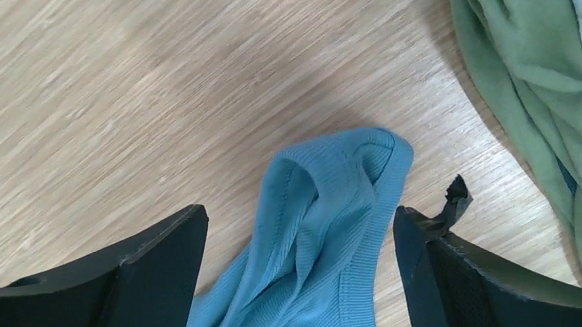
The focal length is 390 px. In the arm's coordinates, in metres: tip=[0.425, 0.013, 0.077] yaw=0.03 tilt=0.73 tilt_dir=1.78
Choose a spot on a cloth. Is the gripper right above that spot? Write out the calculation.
Cloth: pixel (514, 16)
Going straight down, the gripper lands at: (313, 194)
Gap right in the picture ~ 0.074 m
Gap up in the picture ~ 0.074 m
Picture right, in the arm's axes = (cos(yaw), sin(yaw)) = (cos(0.03), sin(0.03)) = (1.000, 0.030)
Picture up, in the arm's axes = (-sin(yaw), cos(yaw)) = (-0.030, 1.000)
Move = gap right * picture right + gap up * picture up = 0.074 * (1.000, 0.030) + 0.074 * (-0.030, 1.000) = (0.072, 0.076) m
Target = tip + move = (0.425, 0.013) + (0.072, 0.076) = (0.497, 0.089) m
Distance to move = sqrt(0.072**2 + 0.076**2) = 0.105 m
Lined up (within 0.02 m)? 0.105 >= 0.02, so no
